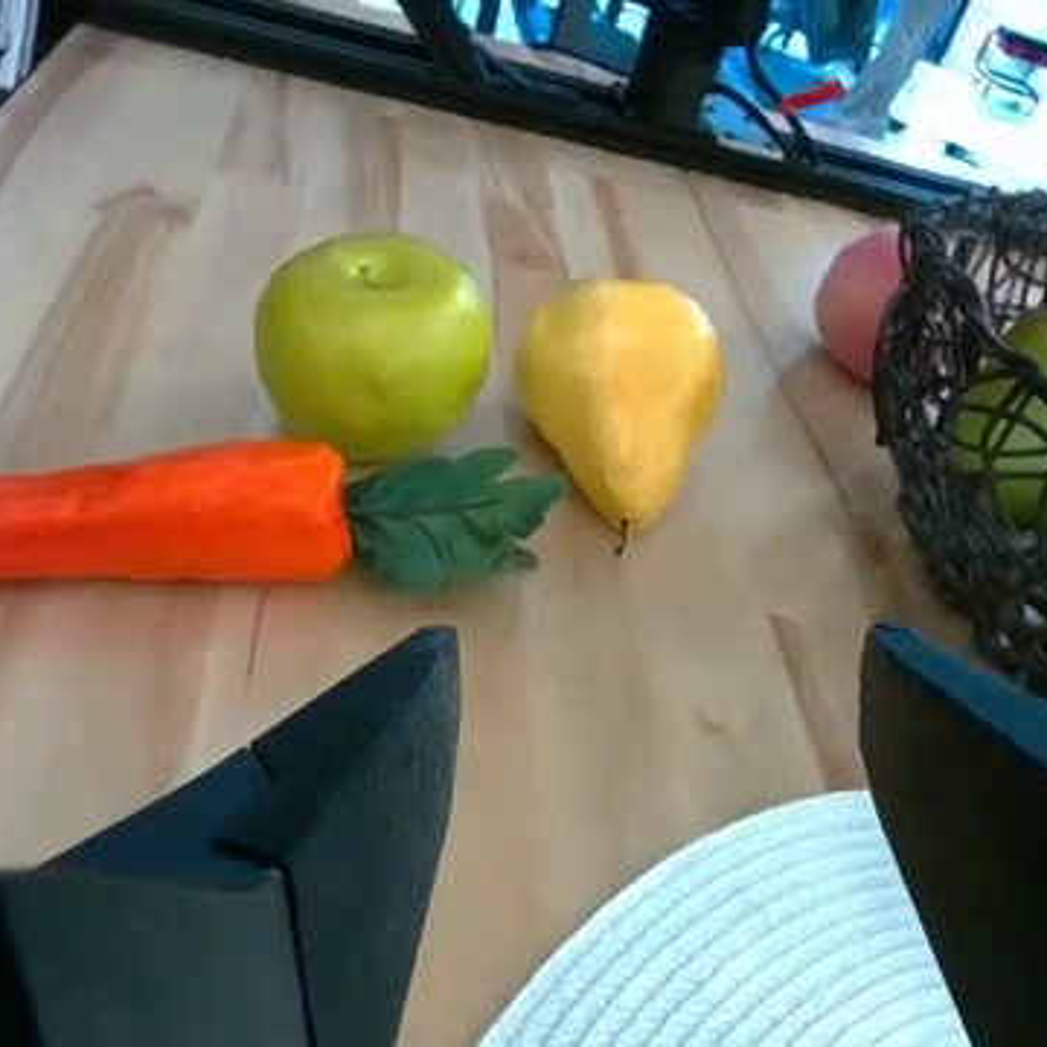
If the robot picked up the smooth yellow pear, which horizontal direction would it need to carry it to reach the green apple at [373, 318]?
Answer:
left
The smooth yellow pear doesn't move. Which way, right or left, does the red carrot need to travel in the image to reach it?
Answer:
right
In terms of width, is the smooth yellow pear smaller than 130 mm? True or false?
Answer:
true
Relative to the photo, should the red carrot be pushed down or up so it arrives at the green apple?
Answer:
up
